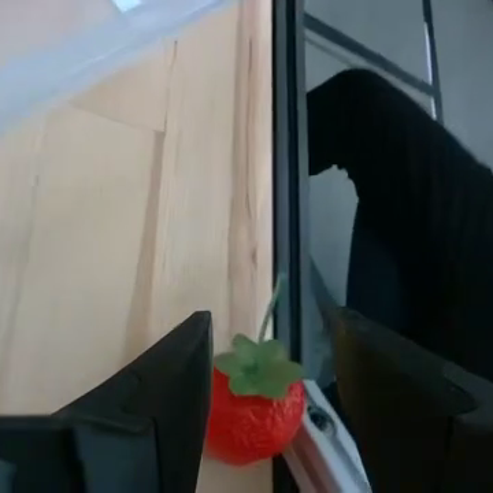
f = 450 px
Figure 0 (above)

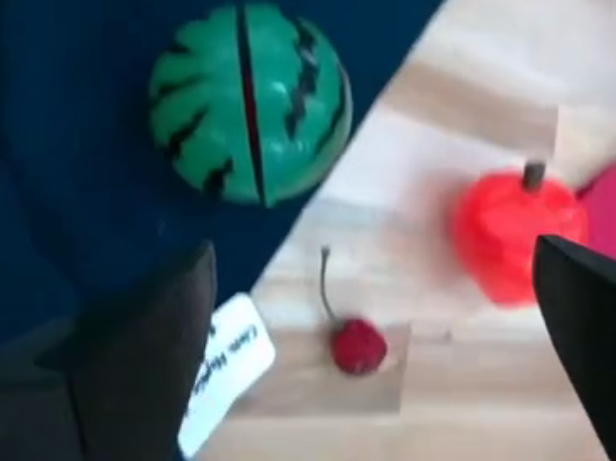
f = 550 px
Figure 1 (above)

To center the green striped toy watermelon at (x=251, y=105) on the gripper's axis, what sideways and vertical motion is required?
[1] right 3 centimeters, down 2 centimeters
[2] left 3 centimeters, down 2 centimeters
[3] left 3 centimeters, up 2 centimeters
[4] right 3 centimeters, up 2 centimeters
3
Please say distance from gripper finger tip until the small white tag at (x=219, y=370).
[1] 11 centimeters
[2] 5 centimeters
1
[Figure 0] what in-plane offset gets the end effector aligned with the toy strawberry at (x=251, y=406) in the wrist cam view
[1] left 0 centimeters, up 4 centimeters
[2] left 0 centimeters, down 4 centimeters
2
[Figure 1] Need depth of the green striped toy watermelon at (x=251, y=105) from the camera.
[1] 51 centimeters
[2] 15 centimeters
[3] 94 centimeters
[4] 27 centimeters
2
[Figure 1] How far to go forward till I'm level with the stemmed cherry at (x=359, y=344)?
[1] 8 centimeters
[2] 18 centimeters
1
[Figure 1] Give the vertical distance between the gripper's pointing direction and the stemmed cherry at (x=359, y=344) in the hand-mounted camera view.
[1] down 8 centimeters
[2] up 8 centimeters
1
